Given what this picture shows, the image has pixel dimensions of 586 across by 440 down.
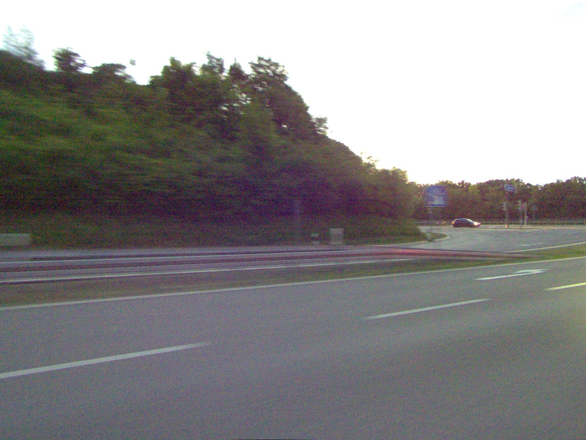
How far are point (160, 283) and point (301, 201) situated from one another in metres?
19.4

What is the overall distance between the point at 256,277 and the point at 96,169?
14.3 meters

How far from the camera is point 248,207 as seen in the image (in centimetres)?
2535

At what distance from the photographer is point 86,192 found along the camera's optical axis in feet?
64.7

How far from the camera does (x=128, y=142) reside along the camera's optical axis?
76.8ft

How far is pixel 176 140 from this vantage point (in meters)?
26.3

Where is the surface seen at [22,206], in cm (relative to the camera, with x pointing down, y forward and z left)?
(-66, 1832, 1434)

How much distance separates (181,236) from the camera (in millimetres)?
21526

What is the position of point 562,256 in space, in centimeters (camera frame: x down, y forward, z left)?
(179, 1911, -1365)

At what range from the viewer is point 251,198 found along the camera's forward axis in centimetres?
2643

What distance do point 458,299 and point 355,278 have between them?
367 cm

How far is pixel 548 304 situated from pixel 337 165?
24226mm

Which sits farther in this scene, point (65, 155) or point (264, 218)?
point (264, 218)

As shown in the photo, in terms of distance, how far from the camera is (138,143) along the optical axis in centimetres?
2392

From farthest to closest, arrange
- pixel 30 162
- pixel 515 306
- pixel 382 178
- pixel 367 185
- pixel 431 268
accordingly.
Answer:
pixel 382 178, pixel 367 185, pixel 30 162, pixel 431 268, pixel 515 306

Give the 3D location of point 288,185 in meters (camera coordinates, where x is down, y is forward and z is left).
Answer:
(-2.41, 26.36, 0.38)

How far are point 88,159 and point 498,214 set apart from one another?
8103 centimetres

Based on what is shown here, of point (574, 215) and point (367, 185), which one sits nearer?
point (367, 185)

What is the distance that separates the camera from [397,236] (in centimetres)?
3273

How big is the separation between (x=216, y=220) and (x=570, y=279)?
61.0 feet

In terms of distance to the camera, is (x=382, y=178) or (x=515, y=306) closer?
(x=515, y=306)

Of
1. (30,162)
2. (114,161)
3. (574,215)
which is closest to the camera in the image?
(30,162)

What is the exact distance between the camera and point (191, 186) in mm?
22736
